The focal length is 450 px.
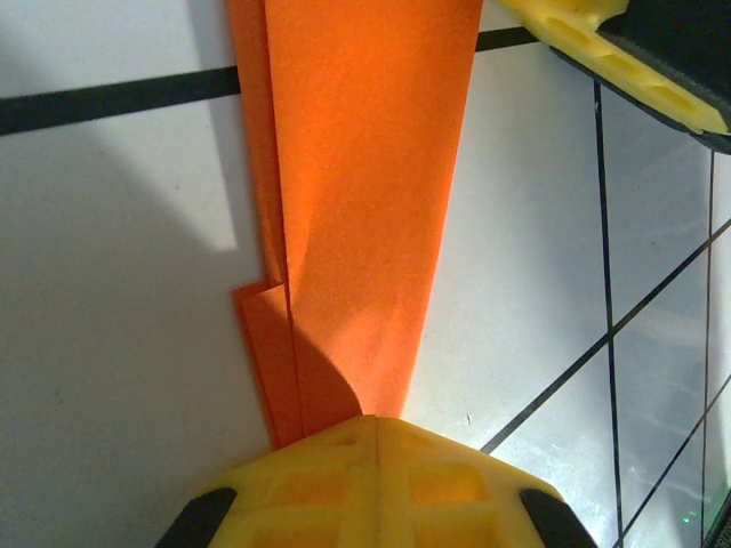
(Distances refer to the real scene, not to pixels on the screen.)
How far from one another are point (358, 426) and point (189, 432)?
30mm

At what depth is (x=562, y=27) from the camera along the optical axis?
8.4cm

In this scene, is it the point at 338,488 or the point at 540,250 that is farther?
the point at 540,250

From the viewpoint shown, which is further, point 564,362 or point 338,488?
point 564,362

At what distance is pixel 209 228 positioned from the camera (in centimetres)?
7.0

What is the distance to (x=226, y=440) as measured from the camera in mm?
76

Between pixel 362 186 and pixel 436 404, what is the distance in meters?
0.056

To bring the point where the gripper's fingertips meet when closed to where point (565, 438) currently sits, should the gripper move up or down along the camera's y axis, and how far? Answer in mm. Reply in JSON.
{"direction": "down", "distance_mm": 20}

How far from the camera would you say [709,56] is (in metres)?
0.068

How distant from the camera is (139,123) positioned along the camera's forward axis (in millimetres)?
62

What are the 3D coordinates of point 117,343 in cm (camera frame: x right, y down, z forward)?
(-3.5, 0.9, 6.4)

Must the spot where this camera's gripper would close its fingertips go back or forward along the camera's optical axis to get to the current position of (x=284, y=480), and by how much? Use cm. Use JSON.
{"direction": "back", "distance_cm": 2.4}

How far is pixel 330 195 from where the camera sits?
8.1 centimetres

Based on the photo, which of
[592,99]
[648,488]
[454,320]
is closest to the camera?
[454,320]

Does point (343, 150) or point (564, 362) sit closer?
point (343, 150)

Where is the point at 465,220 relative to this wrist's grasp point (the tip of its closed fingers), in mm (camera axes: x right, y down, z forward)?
(22, -47, 11)

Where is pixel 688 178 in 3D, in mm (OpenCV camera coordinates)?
(134, -41, 185)

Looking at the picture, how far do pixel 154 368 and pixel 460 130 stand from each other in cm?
7.6

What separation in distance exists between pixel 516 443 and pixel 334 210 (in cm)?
9.4

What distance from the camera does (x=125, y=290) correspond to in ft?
0.208

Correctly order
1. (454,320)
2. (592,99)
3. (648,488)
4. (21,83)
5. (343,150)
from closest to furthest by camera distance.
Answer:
(21,83)
(343,150)
(454,320)
(592,99)
(648,488)

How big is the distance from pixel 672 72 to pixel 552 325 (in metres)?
0.080

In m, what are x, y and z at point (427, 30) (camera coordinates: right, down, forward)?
(0.013, -0.048, 0.088)

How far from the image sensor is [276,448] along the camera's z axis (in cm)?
8.2

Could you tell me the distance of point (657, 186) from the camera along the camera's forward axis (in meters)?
0.167

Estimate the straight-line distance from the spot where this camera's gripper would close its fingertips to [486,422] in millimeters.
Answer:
42

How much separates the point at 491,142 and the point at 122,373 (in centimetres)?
9.0
